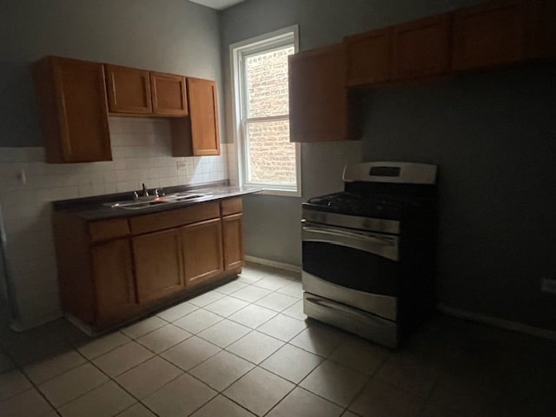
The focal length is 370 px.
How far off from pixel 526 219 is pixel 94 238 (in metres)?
2.93

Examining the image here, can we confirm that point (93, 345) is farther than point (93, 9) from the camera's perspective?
No

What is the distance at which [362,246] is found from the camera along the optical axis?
239 centimetres

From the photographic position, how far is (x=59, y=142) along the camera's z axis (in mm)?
2643

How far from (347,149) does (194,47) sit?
1983mm

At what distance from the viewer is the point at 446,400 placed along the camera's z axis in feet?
6.18

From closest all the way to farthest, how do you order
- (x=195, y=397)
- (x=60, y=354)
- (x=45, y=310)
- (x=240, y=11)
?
(x=195, y=397) < (x=60, y=354) < (x=45, y=310) < (x=240, y=11)

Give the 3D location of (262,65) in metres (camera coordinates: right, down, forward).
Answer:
(-0.16, -1.51, 3.88)

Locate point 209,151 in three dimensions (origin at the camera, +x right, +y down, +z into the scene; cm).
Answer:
(-69, -57, 370)

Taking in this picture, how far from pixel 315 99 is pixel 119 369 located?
95.4 inches

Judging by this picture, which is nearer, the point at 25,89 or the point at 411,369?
the point at 411,369

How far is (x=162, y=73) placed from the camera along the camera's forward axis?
3.23 meters

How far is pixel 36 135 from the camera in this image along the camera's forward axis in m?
2.74

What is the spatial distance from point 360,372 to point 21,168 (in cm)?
271

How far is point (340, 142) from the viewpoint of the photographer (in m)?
3.26

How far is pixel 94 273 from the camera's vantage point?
8.44 ft

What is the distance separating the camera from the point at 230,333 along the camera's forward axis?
263 centimetres

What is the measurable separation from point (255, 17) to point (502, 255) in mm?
3106

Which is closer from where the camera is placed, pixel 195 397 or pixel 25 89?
pixel 195 397

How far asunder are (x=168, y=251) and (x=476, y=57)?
2.57 metres

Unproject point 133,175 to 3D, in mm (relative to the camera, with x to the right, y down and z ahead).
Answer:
(-1334, -301, 3383)

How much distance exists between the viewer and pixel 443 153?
2705 mm

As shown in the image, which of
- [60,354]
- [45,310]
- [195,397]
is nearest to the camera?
[195,397]
